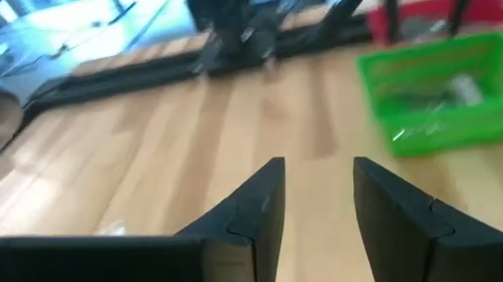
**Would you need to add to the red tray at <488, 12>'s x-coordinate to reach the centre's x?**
No.

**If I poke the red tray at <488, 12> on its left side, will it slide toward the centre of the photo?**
No.

